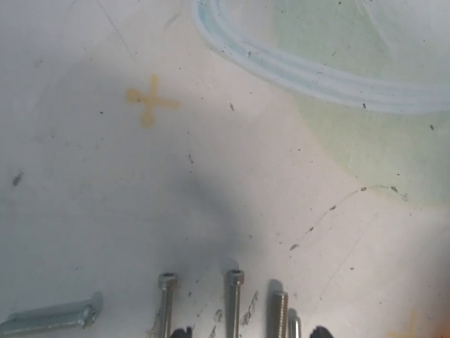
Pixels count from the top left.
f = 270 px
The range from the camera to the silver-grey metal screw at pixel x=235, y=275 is thirteen centimetres.
